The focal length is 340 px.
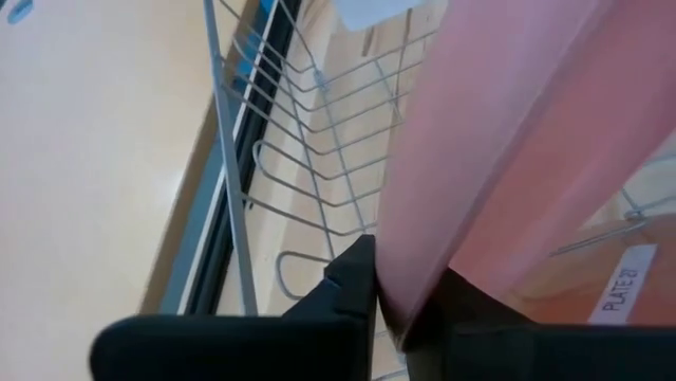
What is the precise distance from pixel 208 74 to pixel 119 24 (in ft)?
0.906

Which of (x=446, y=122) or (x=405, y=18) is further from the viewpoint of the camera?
(x=405, y=18)

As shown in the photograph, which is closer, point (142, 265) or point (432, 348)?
point (432, 348)

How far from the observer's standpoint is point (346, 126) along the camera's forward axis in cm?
33.7

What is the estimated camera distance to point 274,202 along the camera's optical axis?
1.100 feet

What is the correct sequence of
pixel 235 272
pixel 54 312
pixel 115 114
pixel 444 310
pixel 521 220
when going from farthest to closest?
pixel 115 114 → pixel 54 312 → pixel 235 272 → pixel 521 220 → pixel 444 310

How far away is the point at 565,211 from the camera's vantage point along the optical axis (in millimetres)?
174

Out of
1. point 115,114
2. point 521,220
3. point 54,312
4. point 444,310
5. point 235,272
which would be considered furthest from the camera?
point 115,114

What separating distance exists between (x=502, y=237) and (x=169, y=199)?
1.164ft

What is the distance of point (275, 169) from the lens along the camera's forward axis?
0.350m

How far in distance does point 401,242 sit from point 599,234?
22.8cm

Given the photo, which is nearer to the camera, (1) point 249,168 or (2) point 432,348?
(2) point 432,348

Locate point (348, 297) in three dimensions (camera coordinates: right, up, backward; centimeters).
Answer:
(0.1, -2.0, -6.6)

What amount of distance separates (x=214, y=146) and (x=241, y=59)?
0.126 metres

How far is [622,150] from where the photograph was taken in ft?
0.545

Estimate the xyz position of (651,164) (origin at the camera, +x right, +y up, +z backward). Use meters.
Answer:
(0.218, 0.020, -0.238)

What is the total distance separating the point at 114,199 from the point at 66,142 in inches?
6.88

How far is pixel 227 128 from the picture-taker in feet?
0.716

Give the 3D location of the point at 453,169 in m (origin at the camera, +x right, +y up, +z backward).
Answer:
(0.021, 0.004, -0.063)

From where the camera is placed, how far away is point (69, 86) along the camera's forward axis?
0.563 metres

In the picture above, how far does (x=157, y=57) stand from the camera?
50.3 centimetres

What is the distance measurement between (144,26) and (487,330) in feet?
2.203

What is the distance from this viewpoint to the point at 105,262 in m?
0.388
